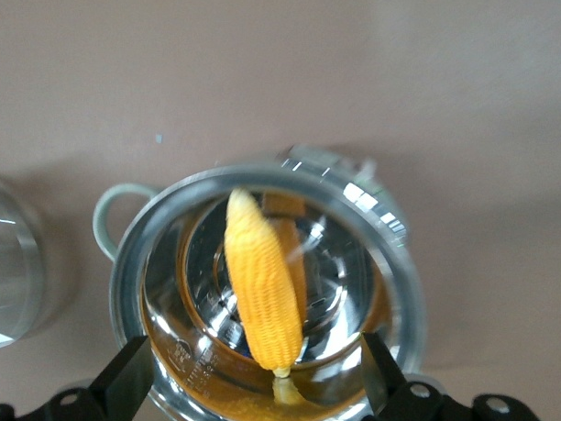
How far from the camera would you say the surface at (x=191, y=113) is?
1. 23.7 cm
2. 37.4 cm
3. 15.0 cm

2

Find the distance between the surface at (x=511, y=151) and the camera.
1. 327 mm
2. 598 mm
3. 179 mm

1

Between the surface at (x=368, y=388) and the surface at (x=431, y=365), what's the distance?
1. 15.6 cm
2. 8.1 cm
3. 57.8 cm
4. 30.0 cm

4

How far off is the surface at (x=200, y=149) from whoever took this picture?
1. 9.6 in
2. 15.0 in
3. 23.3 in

2

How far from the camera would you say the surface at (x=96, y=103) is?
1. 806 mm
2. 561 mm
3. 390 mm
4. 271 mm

3

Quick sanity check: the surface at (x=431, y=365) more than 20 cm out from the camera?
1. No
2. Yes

2

